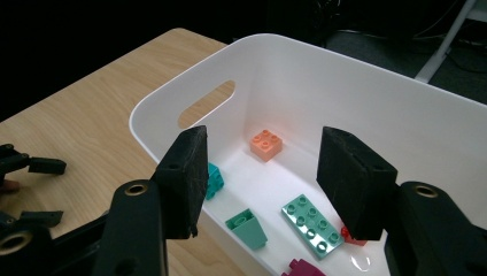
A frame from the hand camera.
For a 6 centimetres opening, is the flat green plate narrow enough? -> yes
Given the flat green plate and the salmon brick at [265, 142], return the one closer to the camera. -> the flat green plate
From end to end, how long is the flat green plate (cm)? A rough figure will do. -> approx. 6 centimetres
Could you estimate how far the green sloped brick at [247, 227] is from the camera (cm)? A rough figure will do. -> approx. 26 centimetres
